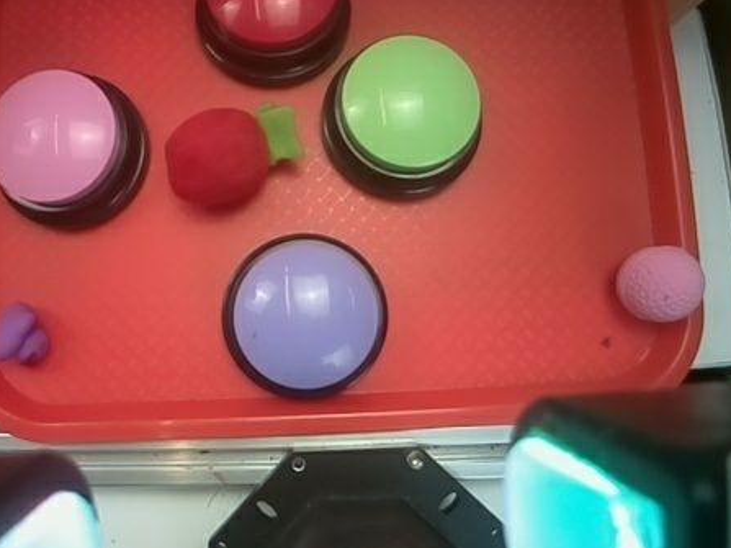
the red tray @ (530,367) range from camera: 30 centimetres
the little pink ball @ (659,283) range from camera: 28 centimetres
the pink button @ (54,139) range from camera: 26 centimetres
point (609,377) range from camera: 31 centimetres
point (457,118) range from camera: 28 centimetres
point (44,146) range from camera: 25 centimetres
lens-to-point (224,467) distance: 28 centimetres
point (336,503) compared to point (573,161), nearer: Point (336,503)
